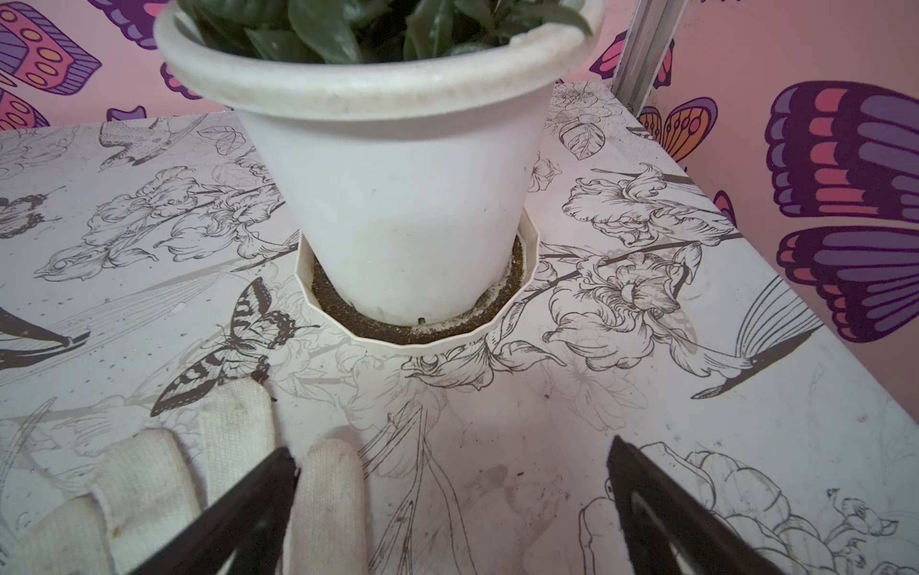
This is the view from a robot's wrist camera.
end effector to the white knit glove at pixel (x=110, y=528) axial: 1.8 cm.
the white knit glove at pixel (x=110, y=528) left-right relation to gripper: Left.
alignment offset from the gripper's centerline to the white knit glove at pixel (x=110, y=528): Left: 15.0 cm, down: 6.5 cm.
